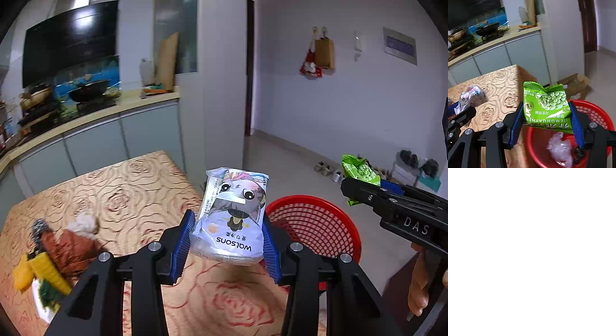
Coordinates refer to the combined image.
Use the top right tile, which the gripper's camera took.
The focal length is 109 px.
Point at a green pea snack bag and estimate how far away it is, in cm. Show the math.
Pixel: (547, 105)
Edges: (523, 107), (570, 107)
Size in pixels = 570 - 523 = 47 px
Actual size ≈ 4.6 cm
Distance = focal length × actual size / size in pixels = 109 × 4.6 / 47 = 10.7 cm
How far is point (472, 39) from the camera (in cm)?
124.2
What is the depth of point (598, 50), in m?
2.140
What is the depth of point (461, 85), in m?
0.503
